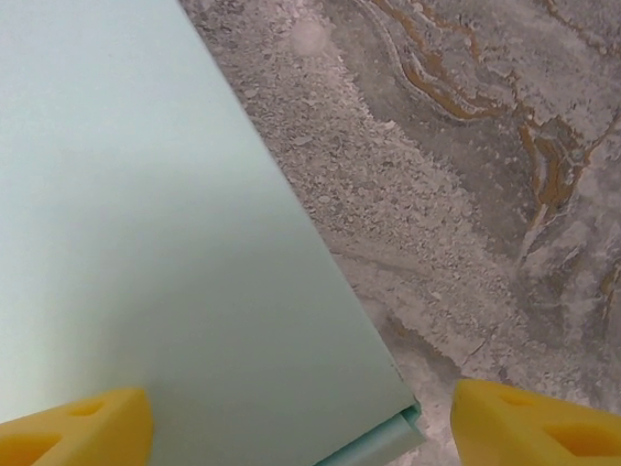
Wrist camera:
depth check: the spot at <362, 125> vs the spot at <25, 302>, which is farther
the spot at <362, 125>
what depth is the spot at <414, 87> at
approx. 146 mm
Camera distance of the paper box at <106, 196>?
approx. 94 mm
how about the spot at <294, 109>, is it farther than 310 mm from the camera
no
From the camera, how far is the spot at <24, 122>?
approx. 95 mm
Looking at this photo, what's the depth of the spot at <97, 218>?
approx. 94 mm
